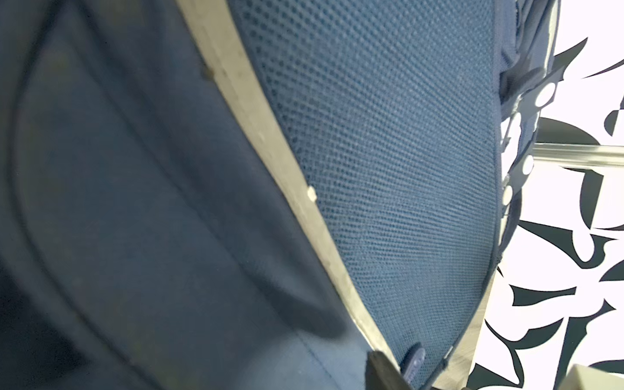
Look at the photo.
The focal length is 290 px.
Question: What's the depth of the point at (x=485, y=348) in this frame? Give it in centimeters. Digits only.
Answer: 69.5

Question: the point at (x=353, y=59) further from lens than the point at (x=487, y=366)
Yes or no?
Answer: No.

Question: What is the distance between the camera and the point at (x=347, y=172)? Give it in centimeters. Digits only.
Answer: 8.7

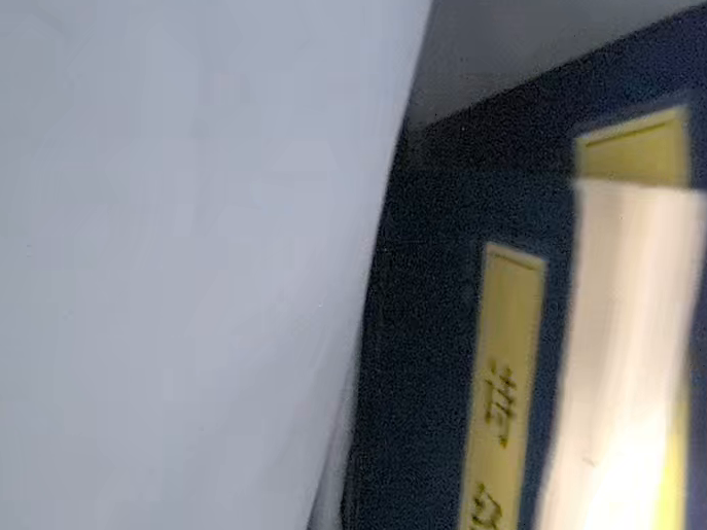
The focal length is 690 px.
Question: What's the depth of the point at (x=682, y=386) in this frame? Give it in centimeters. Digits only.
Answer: 11.8

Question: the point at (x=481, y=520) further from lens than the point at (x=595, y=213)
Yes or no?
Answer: Yes.

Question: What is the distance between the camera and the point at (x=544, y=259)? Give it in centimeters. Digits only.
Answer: 13.7

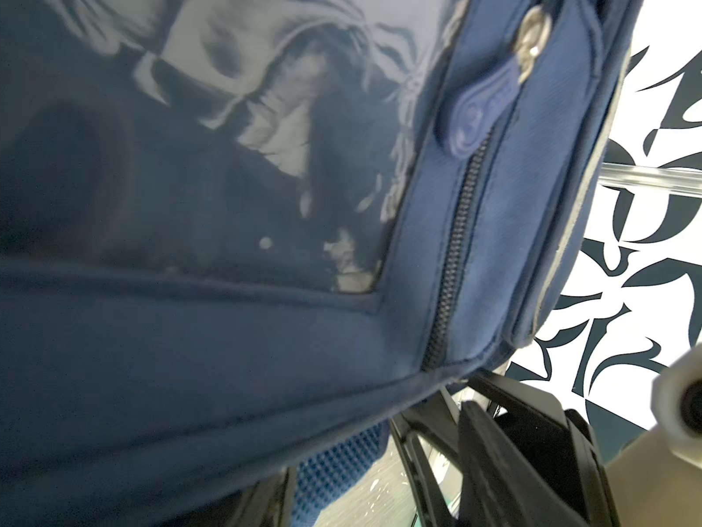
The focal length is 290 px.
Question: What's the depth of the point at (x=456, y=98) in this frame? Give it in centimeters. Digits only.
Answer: 6.2

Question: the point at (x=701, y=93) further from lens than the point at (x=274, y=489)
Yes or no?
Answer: Yes.

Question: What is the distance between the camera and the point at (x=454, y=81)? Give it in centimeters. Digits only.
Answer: 6.2

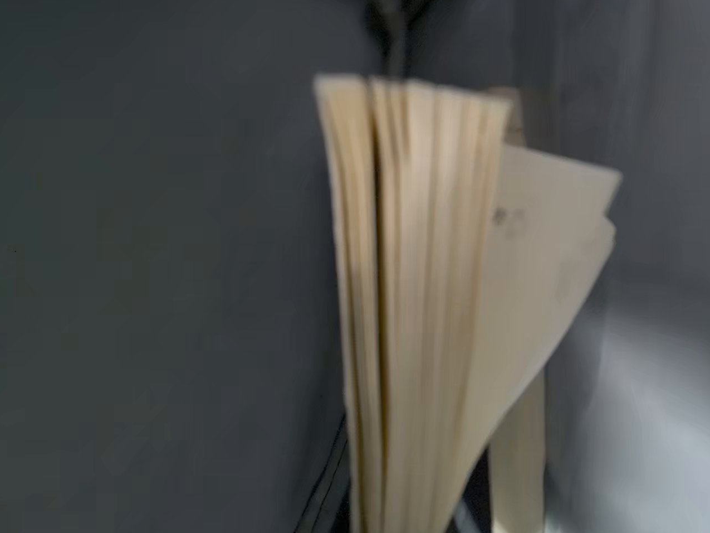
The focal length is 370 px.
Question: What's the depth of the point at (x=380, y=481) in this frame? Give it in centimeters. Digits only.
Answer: 6.2

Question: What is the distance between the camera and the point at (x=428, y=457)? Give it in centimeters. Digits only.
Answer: 6.1

